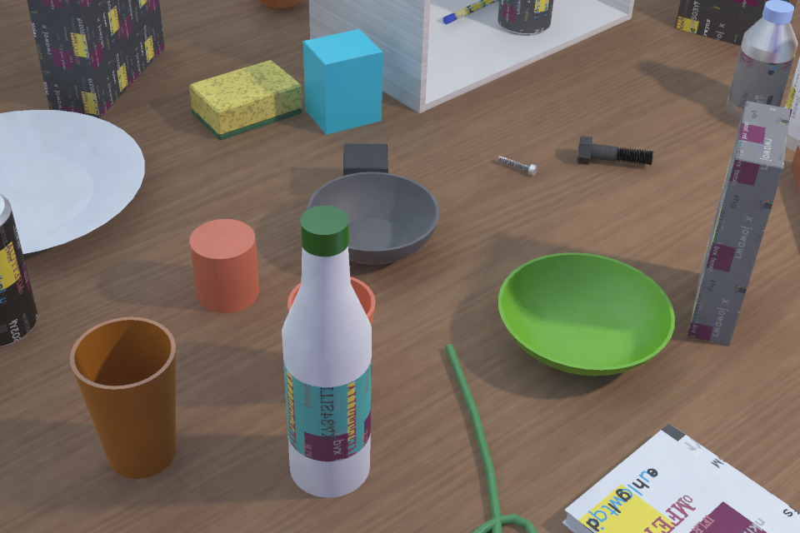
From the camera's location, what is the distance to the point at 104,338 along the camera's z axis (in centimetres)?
77.6

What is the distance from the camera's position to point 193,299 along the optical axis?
0.953 m

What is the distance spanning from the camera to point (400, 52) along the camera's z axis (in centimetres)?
118.4

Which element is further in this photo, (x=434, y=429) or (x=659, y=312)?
(x=659, y=312)

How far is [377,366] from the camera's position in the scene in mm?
895

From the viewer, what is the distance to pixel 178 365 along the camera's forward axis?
0.890 metres

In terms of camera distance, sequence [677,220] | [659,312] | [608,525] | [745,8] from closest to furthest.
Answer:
[608,525] < [659,312] < [677,220] < [745,8]

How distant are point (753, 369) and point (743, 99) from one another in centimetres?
40.5

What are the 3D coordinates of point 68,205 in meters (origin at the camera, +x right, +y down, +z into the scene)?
(-0.321, -0.059, 1.048)

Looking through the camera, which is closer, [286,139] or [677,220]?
[677,220]

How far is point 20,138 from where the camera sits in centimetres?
112.3

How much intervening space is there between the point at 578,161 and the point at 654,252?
0.510 feet

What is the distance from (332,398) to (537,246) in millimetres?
365

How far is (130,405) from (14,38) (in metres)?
0.739

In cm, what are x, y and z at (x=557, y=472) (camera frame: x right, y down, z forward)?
(11.8, 15.5, 81.3)

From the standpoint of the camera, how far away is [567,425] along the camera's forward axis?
2.788ft

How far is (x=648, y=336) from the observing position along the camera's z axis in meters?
0.911
